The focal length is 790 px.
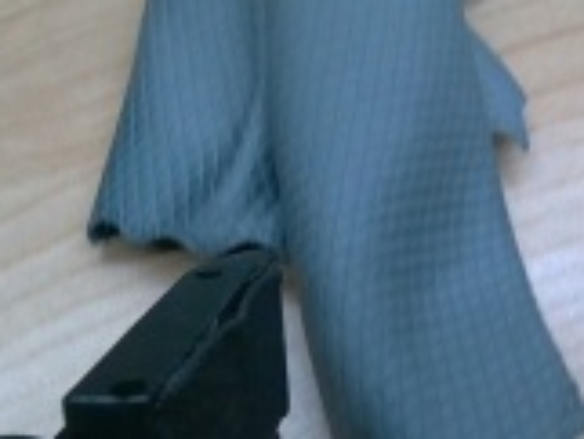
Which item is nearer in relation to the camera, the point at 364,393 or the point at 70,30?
the point at 364,393

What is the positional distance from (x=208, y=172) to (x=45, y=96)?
0.161 ft

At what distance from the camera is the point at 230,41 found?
169mm

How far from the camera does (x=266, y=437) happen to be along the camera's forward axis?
0.295ft

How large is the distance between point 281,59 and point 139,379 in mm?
92

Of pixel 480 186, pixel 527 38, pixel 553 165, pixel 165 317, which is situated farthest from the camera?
pixel 527 38

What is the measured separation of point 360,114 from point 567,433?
65 millimetres

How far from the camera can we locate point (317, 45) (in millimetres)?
150

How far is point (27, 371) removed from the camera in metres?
0.147

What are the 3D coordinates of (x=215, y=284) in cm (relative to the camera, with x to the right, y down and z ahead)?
(-0.8, 0.7, 9.1)

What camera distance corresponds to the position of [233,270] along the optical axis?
94 millimetres

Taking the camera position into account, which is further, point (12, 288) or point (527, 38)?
point (527, 38)

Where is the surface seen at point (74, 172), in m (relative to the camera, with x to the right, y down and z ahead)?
(-0.042, -0.009, 0.171)

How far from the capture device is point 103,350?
0.147m

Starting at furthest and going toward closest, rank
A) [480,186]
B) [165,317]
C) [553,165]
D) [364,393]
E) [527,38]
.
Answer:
[527,38]
[553,165]
[480,186]
[364,393]
[165,317]

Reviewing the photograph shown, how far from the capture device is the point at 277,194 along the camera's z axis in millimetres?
148

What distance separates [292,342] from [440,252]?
3.0cm

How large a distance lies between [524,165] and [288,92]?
52 mm

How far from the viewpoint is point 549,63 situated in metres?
0.179

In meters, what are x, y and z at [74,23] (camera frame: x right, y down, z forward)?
(-0.048, -0.045, 0.197)

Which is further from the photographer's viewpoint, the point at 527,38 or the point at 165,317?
the point at 527,38

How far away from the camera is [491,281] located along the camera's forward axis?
133 mm
